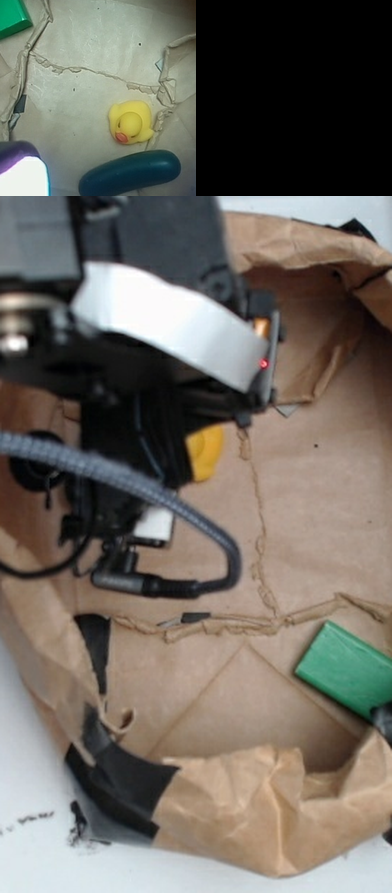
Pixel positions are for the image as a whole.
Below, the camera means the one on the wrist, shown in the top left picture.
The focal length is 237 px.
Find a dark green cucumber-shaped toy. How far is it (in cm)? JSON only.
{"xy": [130, 175], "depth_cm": 15.7}
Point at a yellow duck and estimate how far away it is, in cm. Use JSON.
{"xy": [130, 123], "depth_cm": 16.1}
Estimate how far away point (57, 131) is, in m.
0.177
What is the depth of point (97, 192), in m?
0.160
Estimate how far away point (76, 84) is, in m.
0.184
